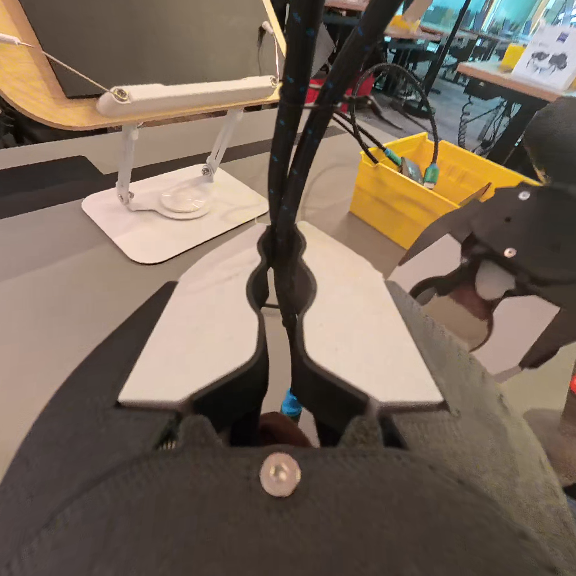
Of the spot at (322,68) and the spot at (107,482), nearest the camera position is the spot at (107,482).
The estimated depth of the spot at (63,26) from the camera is 23.5 cm.
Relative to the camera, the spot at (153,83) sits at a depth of 28.0 cm.
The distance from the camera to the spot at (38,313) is 30.4 cm.
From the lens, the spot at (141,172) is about 49.2 cm away.
